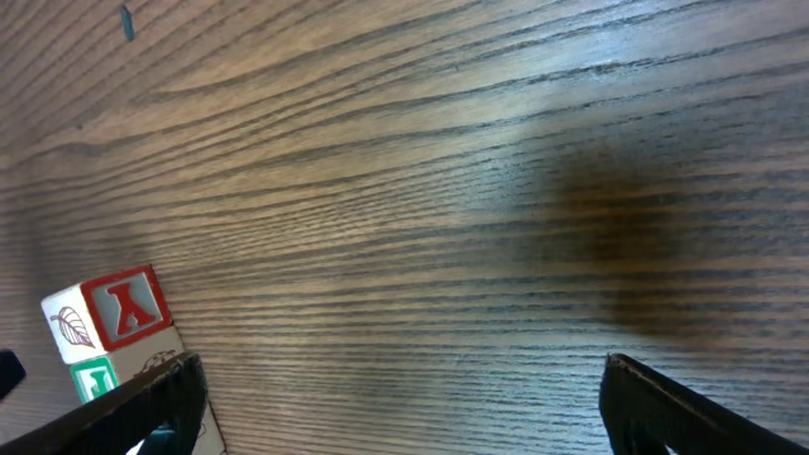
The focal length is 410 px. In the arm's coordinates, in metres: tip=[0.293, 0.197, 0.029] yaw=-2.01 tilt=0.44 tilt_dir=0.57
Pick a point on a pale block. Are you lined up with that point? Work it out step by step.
Pale block: at (108, 311)
Spot straight below the gripper: (445, 313)
Error right in the image ≈ -0.132 m
Error up in the image ≈ -0.012 m
Image right, in the arm's axes = (cos(yaw), sin(yaw)) = (cos(-2.01), sin(-2.01)) = (-0.425, -0.905)
Image up, in the arm's axes = (-sin(yaw), cos(yaw)) = (0.905, -0.425)
Move = error right · image right + error up · image up = -0.132 · (-0.425, -0.905) + (-0.012) · (0.905, -0.425) = (0.045, 0.125) m
Goal = tip + move = (0.293, 0.197) + (0.045, 0.125) = (0.338, 0.322) m
Length of the move = √(0.045² + 0.125²) = 0.133 m
Lined up (within 0.02 m)? 0.133 ≥ 0.02, so no
